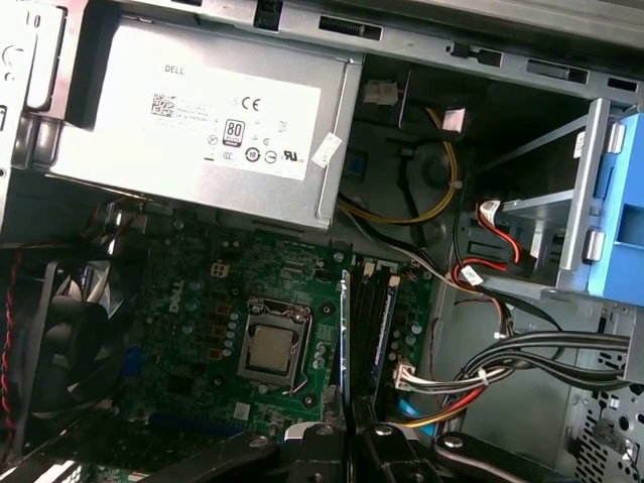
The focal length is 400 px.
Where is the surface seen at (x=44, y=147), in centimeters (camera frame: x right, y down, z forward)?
(-12.5, -4.2, 17.9)

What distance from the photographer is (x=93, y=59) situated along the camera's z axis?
0.587 ft

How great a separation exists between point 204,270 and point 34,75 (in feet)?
0.596

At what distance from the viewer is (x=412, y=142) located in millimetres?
332

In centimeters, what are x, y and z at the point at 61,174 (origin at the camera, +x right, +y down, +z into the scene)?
(-11.9, -3.0, 18.1)

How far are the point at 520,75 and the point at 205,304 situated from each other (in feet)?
0.864

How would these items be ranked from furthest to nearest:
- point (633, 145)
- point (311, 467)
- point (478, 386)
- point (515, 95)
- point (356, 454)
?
point (478, 386)
point (515, 95)
point (633, 145)
point (356, 454)
point (311, 467)

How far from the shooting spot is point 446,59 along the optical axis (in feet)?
0.565

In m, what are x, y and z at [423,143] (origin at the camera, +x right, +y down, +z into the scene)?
(0.084, -0.081, 0.332)

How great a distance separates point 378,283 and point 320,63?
180mm

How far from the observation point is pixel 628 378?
0.176 m

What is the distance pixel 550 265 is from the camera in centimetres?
32.5

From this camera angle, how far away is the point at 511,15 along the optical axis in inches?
6.51

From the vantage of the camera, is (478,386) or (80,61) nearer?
(80,61)

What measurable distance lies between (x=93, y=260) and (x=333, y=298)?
17.4cm

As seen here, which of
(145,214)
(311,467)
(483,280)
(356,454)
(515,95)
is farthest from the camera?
(145,214)

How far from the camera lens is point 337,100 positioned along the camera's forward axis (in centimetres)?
18.1

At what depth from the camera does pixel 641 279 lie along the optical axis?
6.63 inches

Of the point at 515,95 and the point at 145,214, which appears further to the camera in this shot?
the point at 145,214

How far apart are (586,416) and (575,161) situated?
0.248m

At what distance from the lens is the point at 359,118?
325mm

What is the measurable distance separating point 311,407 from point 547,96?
0.267 meters

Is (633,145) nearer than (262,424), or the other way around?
(633,145)
